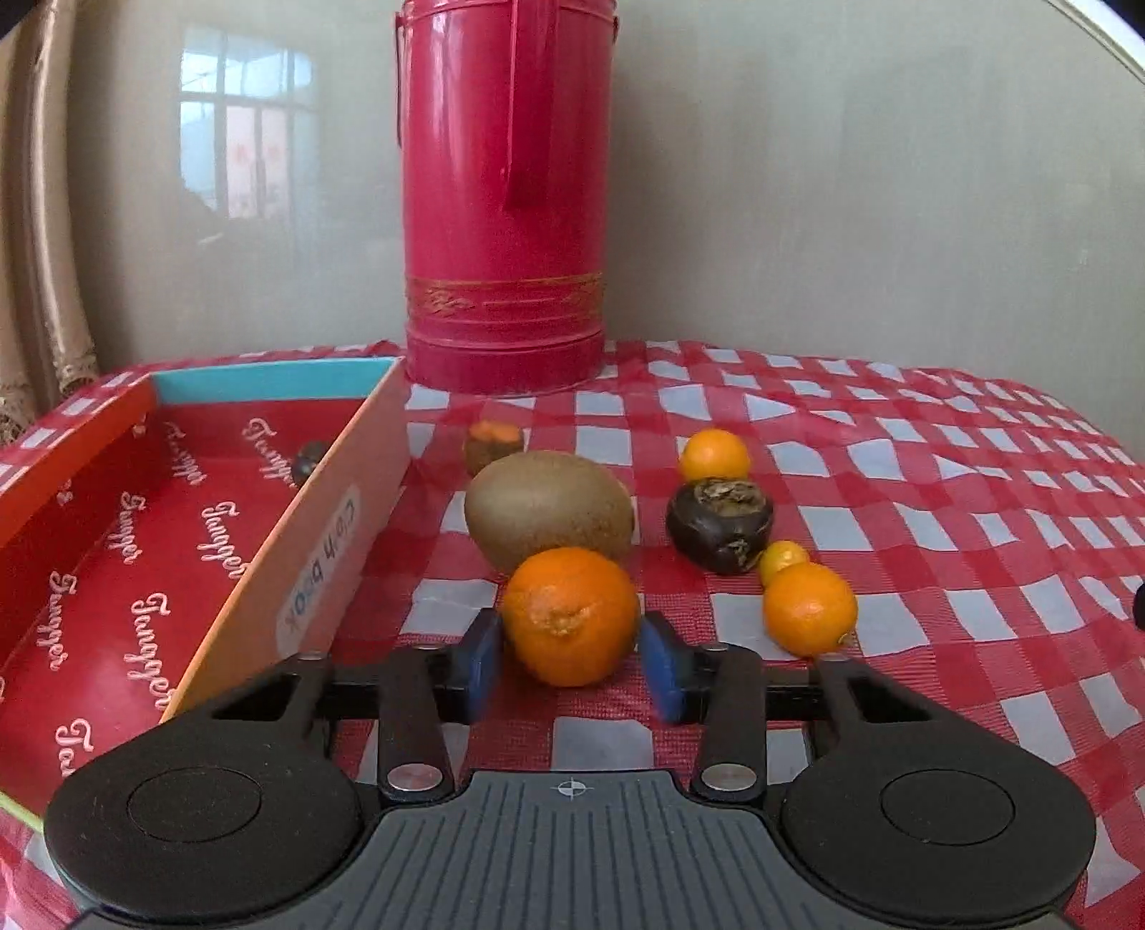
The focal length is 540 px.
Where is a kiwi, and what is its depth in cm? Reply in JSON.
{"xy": [548, 508], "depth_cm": 16.6}
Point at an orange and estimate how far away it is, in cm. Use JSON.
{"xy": [569, 616], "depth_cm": 14.1}
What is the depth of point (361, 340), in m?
0.48
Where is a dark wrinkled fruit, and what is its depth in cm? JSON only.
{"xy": [720, 526], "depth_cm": 20.1}
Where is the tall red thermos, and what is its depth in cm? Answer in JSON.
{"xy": [505, 194], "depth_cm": 27.1}
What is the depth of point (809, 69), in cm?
33.3
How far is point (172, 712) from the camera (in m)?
0.08
